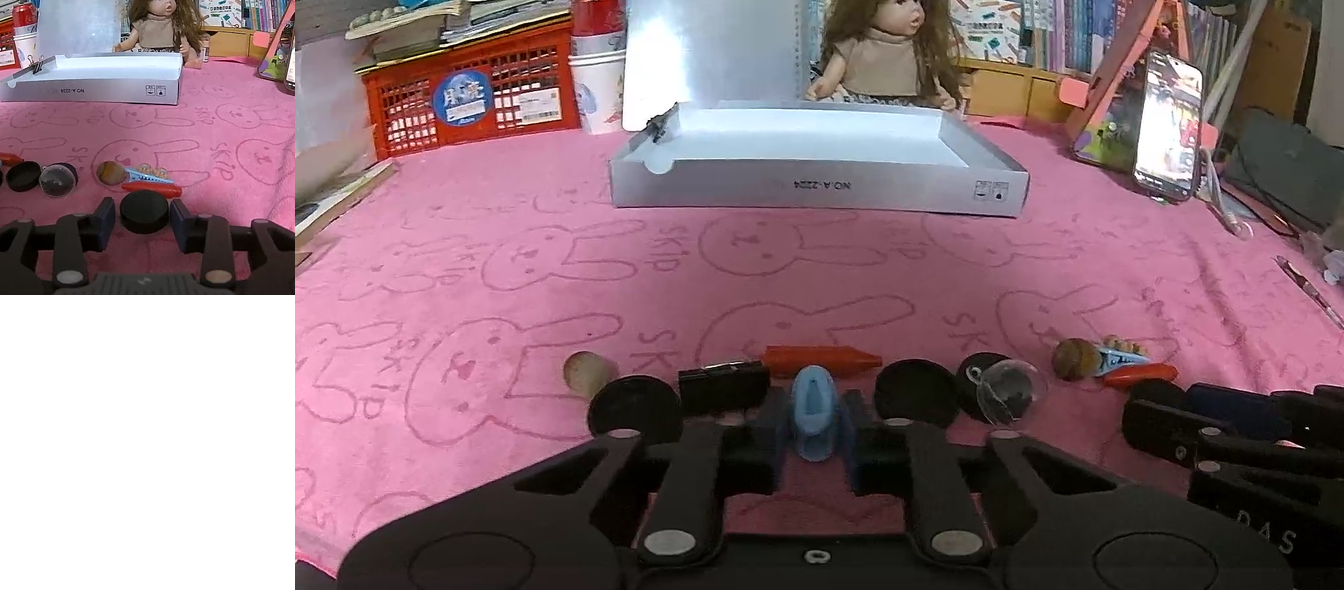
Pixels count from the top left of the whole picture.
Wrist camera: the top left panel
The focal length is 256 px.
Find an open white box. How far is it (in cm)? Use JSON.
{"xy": [90, 89], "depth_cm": 35.1}
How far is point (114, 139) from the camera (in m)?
0.27
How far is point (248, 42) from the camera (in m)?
0.61
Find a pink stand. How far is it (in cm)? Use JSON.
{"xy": [285, 18], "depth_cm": 40.2}
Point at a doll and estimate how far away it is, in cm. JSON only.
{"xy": [165, 17], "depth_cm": 54.2}
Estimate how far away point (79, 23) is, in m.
0.59
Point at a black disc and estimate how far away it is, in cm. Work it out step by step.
Position in the image: (145, 212)
Edges: (143, 190), (145, 234)
Apparent span = √((145 - 143)² + (234 - 190)²) = 44 px
True span ≈ 2.8 cm
Depth = focal length · true span / apparent span = 256 · 2.8 / 44 = 16.3 cm
